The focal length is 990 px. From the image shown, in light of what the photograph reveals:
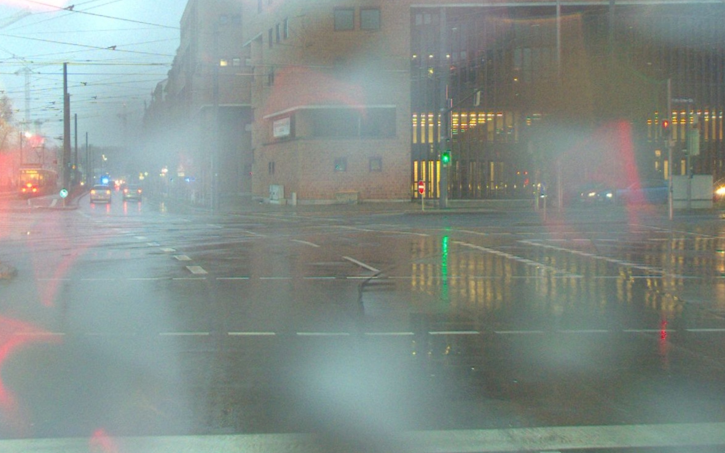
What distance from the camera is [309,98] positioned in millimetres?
68311

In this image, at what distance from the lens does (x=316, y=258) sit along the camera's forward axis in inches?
2704

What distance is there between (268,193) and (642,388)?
72.1 meters

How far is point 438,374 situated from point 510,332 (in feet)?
7.85

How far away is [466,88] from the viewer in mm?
67331

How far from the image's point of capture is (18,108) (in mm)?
12717

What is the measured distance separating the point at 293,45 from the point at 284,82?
3.99 m

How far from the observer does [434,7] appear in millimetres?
68280

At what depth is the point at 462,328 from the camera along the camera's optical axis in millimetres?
10318

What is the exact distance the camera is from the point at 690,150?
45199 mm

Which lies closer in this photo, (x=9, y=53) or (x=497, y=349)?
(x=497, y=349)

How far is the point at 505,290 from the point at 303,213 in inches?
1035

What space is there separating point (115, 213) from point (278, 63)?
2110 cm

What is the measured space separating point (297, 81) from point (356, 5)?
21.3ft

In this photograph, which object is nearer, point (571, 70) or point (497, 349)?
point (497, 349)

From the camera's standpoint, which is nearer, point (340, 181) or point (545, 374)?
point (545, 374)

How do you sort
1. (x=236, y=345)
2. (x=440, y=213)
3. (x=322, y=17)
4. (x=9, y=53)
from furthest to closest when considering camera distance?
(x=322, y=17) > (x=440, y=213) > (x=9, y=53) > (x=236, y=345)

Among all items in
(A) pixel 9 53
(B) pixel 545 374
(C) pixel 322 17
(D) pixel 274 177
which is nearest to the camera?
(B) pixel 545 374

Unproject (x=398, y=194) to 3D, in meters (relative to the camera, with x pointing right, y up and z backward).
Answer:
(2.46, 2.09, -68.66)

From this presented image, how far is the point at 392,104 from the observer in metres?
68.5

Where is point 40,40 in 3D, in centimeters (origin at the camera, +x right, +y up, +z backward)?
(-420, 232, -1269)

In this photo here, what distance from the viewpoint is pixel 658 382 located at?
771 centimetres

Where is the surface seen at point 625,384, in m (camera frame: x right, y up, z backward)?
(1.95, -1.11, -7.52)
